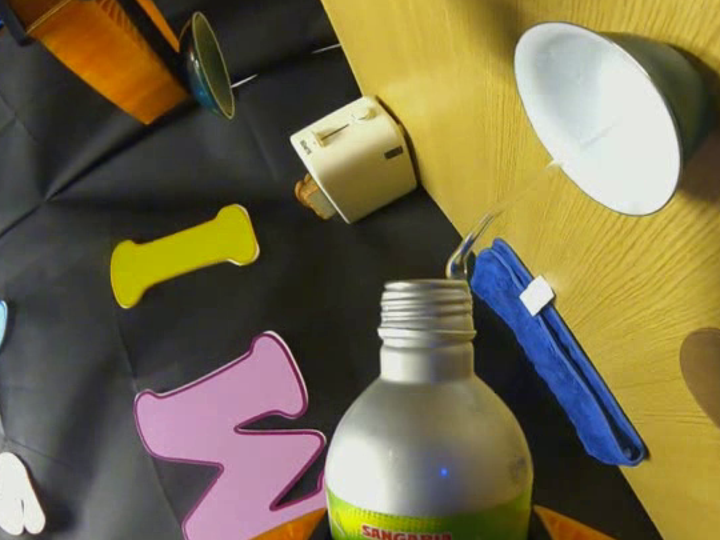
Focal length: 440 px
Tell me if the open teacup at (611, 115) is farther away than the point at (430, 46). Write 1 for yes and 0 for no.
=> 0
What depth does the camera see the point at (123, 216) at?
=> 0.963 m
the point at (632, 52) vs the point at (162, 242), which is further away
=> The point at (162, 242)
